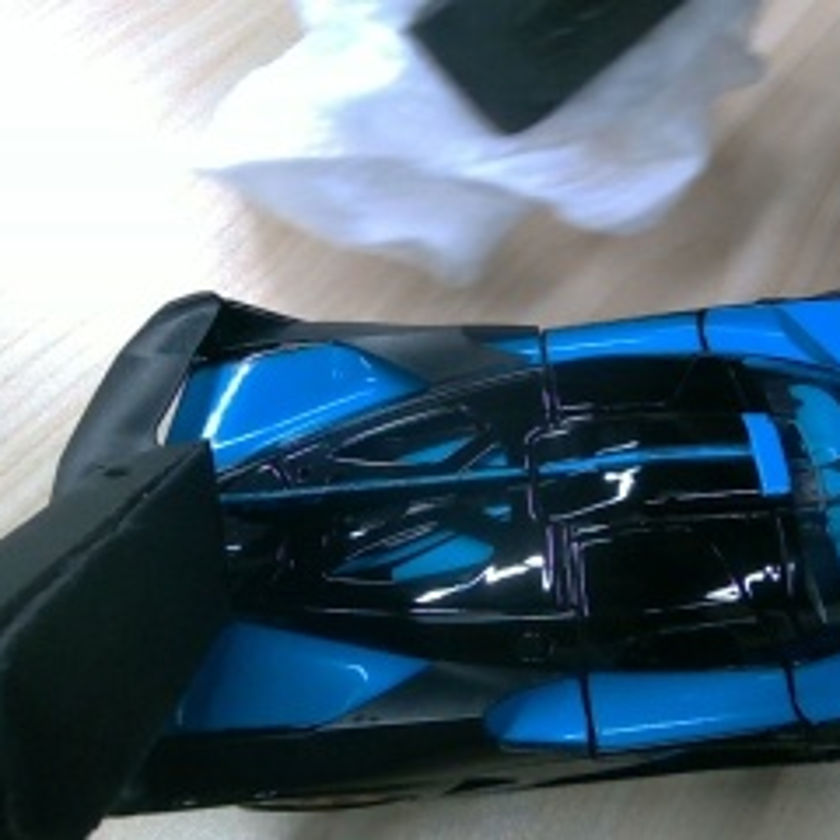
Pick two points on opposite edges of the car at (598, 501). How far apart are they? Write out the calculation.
Physical span ≈ 6.0 cm
Endpoints: (595, 322), (604, 777)
Span in the image = sqrt((604 - 595)^2 + (777 - 322)^2) = 455 px
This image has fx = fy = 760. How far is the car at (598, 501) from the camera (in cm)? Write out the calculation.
Distance = focal length * physical span / span in the image = 760 * 6.0 / 455 = 10.0 cm
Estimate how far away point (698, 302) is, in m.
0.153
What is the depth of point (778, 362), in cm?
11.1
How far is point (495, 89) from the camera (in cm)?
11.6
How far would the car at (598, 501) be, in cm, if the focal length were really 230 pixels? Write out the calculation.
Distance = focal length * physical span / span in the image = 230 * 6.0 / 455 = 3.0 cm
